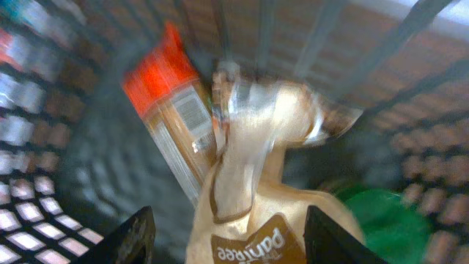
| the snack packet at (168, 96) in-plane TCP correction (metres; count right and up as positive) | [-0.065, +0.004] |
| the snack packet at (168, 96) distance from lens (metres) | 0.238 |
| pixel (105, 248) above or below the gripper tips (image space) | below |
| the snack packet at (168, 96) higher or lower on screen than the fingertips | higher |
